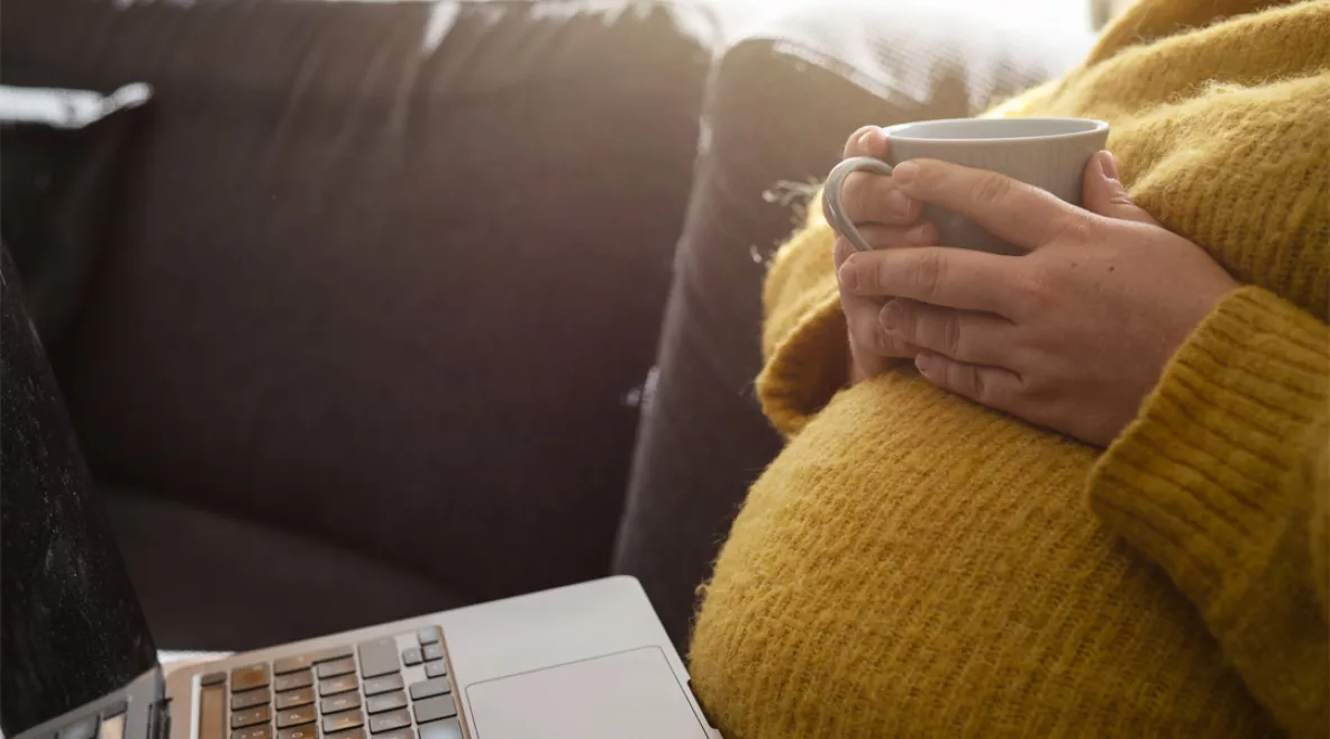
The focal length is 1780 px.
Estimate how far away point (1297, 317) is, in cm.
66.3
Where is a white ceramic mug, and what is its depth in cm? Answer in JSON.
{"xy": [980, 151], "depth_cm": 69.9}
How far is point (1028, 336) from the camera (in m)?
0.70
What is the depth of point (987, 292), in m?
0.70
